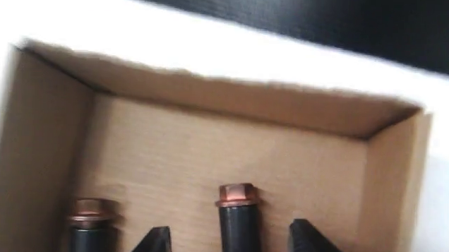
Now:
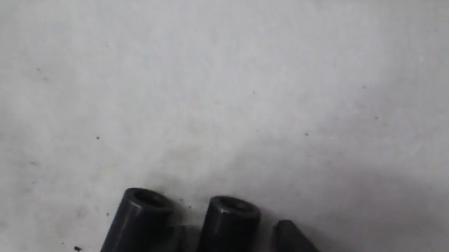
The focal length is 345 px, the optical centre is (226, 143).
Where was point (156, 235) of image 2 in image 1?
on the gripper
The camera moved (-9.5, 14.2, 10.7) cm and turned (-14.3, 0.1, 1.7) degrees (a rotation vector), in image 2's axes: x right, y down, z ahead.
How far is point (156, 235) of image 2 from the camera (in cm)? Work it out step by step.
Same point in image 1: it moves with the camera, so can't triangulate
Depth ≈ 11.8 cm
